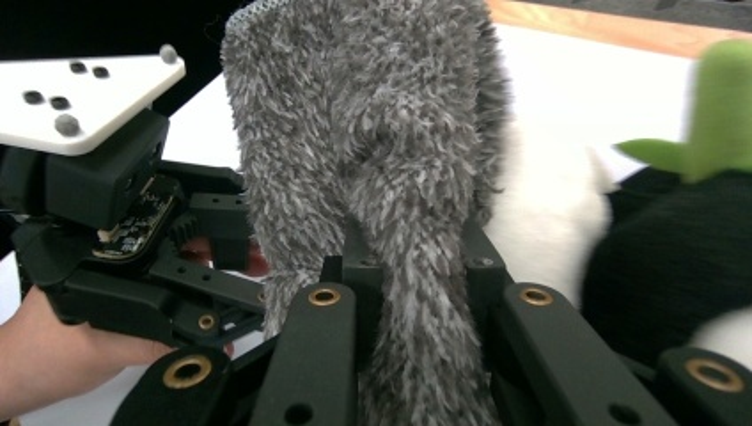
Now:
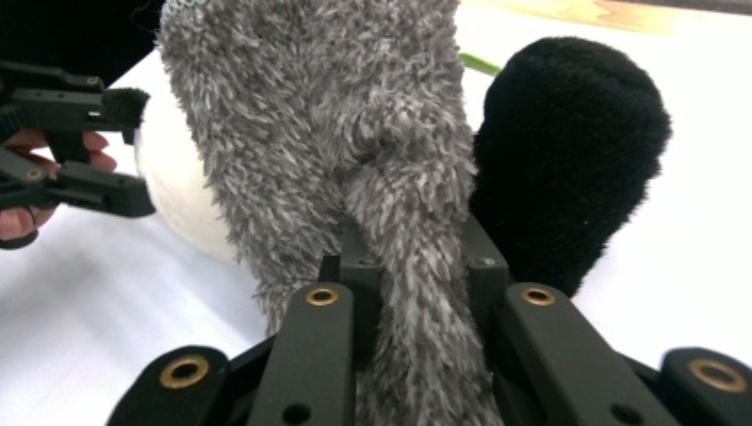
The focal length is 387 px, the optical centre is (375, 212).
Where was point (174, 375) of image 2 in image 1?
on the gripper
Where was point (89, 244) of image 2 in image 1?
hidden
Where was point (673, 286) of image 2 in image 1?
out of view
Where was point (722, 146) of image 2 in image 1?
out of view
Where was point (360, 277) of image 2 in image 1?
on the gripper
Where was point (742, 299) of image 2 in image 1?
out of view
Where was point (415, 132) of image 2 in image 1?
moved
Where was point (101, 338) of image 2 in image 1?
hidden
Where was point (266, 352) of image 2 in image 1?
on the gripper
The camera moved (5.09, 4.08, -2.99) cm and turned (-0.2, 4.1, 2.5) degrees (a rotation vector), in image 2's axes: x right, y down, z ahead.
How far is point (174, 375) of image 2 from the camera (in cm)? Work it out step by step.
Match in image 1: it moves with the camera, so can't triangulate
Depth by eye ~ 5.6 cm
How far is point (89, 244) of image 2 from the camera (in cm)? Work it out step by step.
Match in image 1: hidden, so can't triangulate
Depth by eye ~ 32.7 cm
